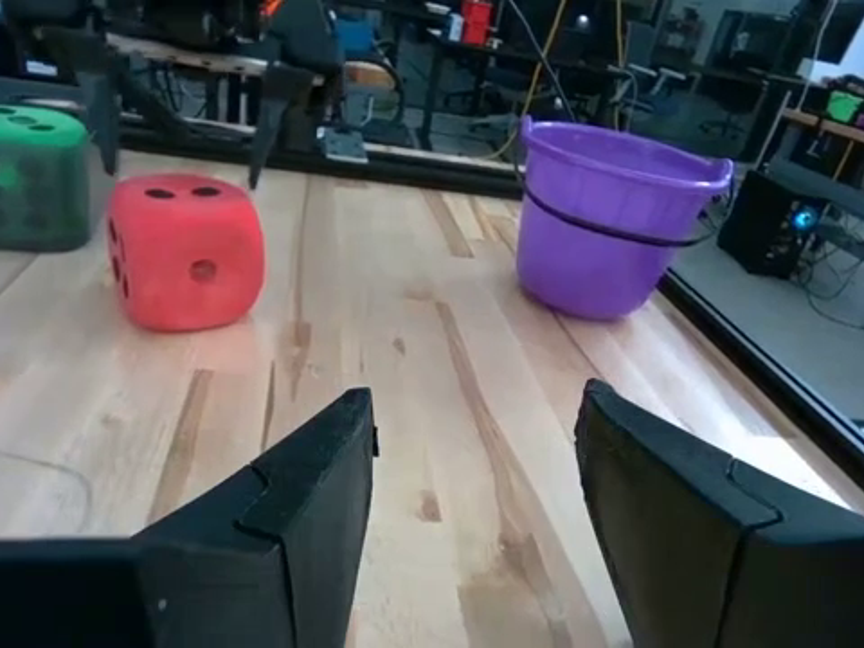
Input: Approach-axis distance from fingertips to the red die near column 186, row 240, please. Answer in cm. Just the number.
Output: 24.3
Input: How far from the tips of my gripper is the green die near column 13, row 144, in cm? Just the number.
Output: 41.9
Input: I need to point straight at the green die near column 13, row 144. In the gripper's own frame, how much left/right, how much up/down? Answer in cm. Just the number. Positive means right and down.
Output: -28.6, -2.8
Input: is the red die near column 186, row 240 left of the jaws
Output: yes
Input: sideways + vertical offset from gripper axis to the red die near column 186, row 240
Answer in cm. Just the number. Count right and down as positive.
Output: -15.3, 2.2
